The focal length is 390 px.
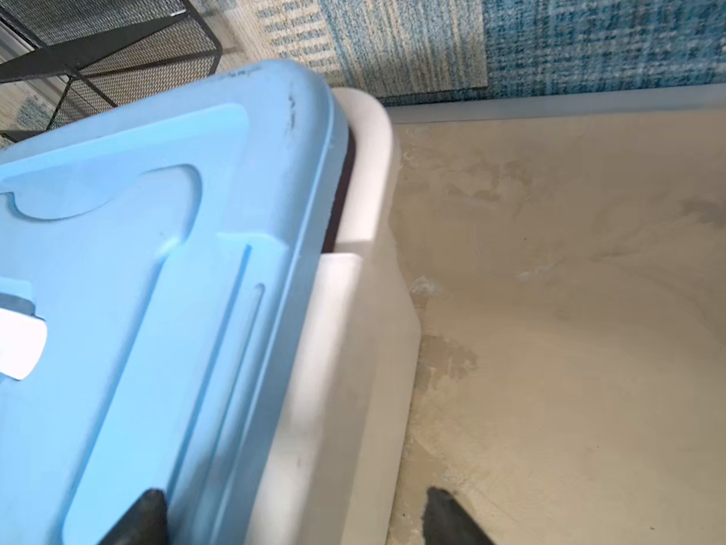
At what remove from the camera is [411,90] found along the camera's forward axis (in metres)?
0.40

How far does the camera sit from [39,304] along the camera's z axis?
0.16 m

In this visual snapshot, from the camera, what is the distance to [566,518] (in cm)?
21.9

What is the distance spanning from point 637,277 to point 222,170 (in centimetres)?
24.1

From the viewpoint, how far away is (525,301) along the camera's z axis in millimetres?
273

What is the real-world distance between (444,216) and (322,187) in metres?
0.21

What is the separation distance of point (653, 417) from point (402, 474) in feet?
0.44

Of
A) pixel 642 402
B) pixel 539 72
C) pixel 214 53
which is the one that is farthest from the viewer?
pixel 214 53

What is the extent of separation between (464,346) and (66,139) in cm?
27.4

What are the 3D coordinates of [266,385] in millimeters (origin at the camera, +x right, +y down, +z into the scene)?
(-26, 28, 100)

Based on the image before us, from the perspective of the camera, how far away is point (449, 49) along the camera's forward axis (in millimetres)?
353

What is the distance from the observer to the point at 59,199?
19.5 centimetres

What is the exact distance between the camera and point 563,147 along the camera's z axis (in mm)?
312

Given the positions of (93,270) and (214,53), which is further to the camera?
(214,53)

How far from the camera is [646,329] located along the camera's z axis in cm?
24.6

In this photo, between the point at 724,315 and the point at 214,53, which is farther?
the point at 214,53

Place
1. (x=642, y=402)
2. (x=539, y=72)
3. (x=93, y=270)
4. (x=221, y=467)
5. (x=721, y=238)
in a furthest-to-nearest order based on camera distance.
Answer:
1. (x=539, y=72)
2. (x=721, y=238)
3. (x=642, y=402)
4. (x=93, y=270)
5. (x=221, y=467)

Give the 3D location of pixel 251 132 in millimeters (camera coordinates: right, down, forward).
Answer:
(-40, -46, 136)

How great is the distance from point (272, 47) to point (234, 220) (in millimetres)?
347

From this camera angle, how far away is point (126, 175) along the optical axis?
0.576 ft

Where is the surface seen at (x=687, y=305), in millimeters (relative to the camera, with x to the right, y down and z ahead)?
(170, 18, 245)

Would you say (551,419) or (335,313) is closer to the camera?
(335,313)

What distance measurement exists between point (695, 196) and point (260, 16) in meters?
0.36
